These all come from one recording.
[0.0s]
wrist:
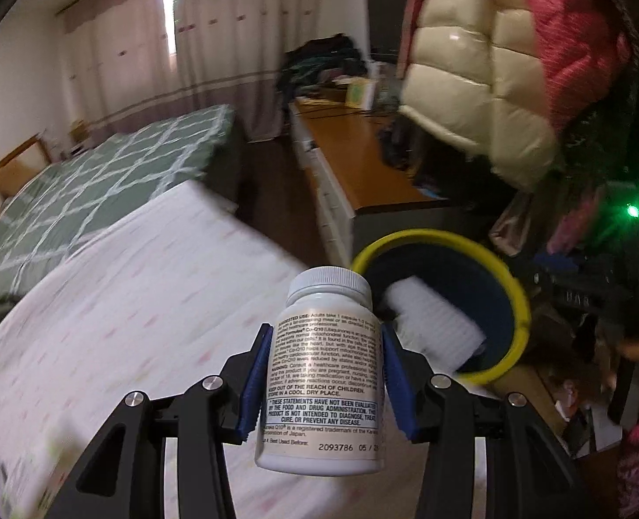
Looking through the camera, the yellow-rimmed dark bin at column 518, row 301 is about 0.273 m away.
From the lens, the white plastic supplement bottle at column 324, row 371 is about 0.082 m away.
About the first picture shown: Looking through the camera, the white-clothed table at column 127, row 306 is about 0.218 m away.
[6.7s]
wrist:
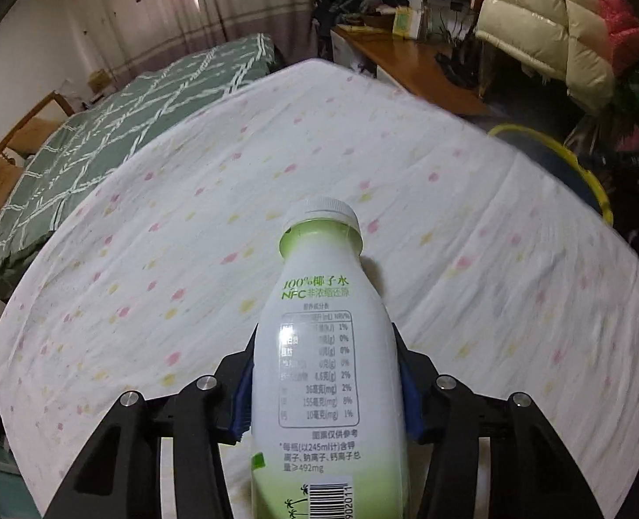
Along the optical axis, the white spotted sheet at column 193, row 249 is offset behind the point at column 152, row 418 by 0.115 m.
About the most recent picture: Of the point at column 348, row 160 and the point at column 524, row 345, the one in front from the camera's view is the point at column 524, row 345.
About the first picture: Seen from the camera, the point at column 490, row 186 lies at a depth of 0.434 m.
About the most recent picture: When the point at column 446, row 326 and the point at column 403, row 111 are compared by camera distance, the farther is the point at column 403, row 111.
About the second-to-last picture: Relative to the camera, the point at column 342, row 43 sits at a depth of 1.781 m.
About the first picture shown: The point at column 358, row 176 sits 0.771 m from the camera.
